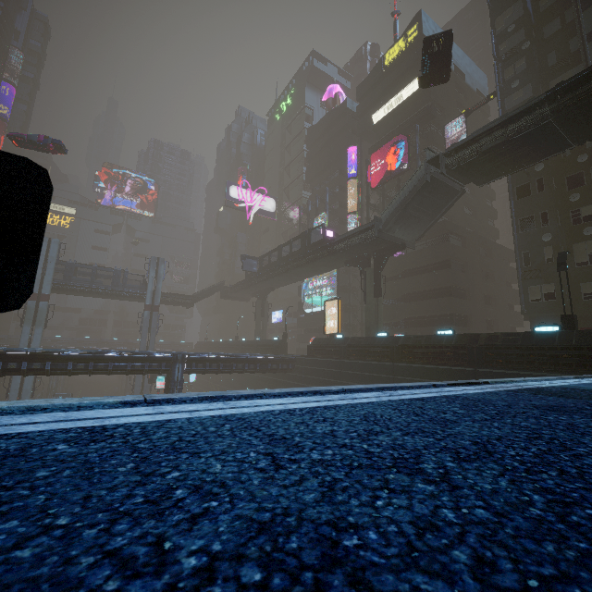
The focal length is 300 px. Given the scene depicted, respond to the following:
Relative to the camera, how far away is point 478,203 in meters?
40.0

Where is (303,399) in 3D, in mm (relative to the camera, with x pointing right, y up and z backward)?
(85, -1118, -3209)

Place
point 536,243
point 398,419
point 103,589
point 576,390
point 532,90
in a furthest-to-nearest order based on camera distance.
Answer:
point 532,90 → point 536,243 → point 576,390 → point 398,419 → point 103,589

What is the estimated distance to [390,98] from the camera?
40844 mm

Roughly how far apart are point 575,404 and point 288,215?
73.0m

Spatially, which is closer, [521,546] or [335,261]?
[521,546]

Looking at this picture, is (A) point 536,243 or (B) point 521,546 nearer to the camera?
(B) point 521,546

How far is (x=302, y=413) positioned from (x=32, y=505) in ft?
5.94

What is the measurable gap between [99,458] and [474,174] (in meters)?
27.3

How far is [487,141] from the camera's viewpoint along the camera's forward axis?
764 inches

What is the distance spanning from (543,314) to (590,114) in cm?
1395

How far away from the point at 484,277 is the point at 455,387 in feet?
122

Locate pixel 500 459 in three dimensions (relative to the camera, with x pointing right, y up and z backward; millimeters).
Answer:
(1049, -836, -1516)

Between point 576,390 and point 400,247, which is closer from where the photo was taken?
point 576,390

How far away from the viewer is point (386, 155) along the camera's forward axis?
38406 mm

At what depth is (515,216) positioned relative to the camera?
25.6 meters

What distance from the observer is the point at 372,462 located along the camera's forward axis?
140 cm

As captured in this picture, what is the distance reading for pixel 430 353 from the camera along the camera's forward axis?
2078 cm

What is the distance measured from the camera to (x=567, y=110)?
1645 centimetres

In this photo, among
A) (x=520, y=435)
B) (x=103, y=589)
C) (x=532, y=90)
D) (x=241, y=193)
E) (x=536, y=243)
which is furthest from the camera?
(x=241, y=193)

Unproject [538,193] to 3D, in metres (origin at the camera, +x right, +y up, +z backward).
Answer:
(20.01, 8.42, -24.39)

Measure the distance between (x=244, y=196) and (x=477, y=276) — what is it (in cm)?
5618

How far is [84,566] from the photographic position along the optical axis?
0.69m
